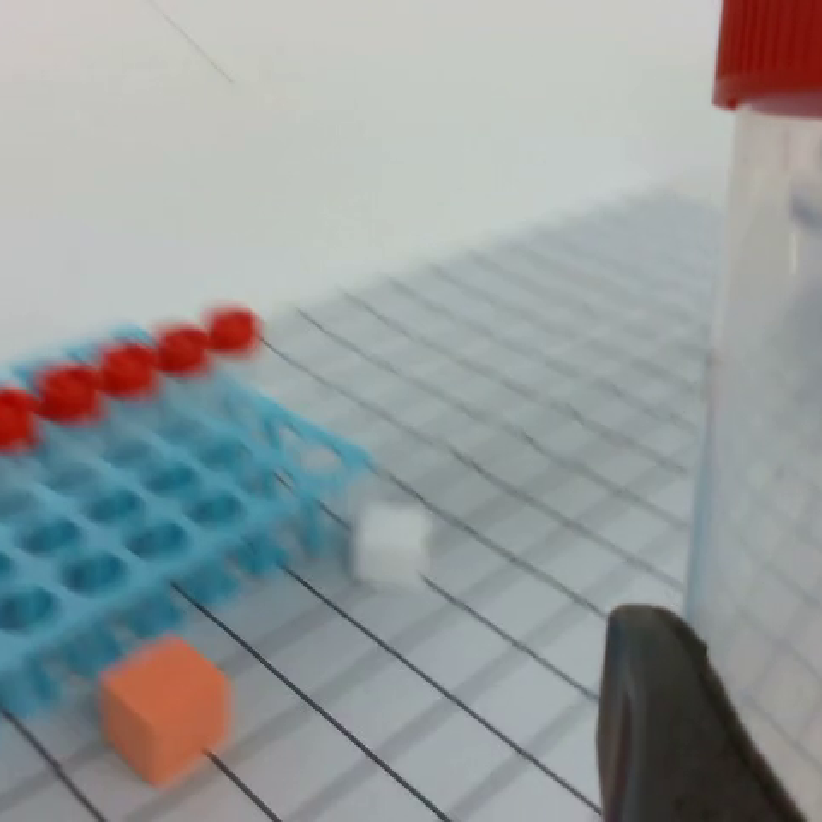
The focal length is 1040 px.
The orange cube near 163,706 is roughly 50 millimetres across.
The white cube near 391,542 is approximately 40 millimetres in width.
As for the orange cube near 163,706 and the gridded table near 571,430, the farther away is the gridded table.
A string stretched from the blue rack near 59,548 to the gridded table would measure 347 millimetres.
